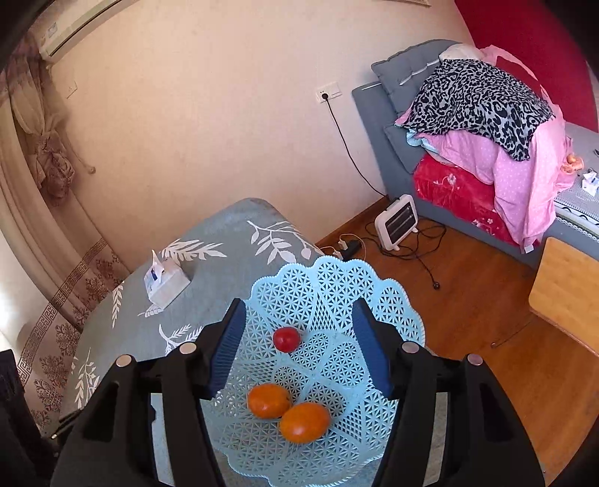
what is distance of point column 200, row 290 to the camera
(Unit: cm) 41.2 centimeters.
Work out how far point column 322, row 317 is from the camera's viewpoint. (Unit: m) 0.242 meters, roughly.
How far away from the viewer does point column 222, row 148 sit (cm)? Looks like 109.5 centimeters.
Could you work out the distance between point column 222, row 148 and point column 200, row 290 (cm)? It's about 93.0 centimeters.
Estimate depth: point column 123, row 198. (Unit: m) I'd estimate 0.965 meters.
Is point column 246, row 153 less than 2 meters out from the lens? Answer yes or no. yes
